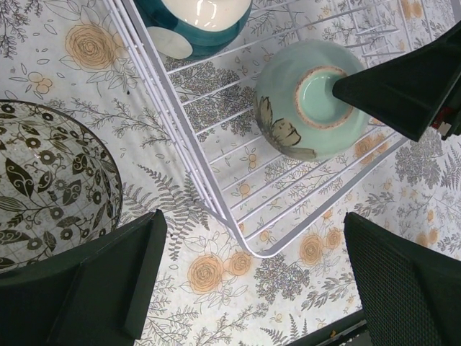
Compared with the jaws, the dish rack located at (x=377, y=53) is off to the right.
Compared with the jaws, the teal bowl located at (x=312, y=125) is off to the right.
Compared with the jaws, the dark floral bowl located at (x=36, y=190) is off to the left.
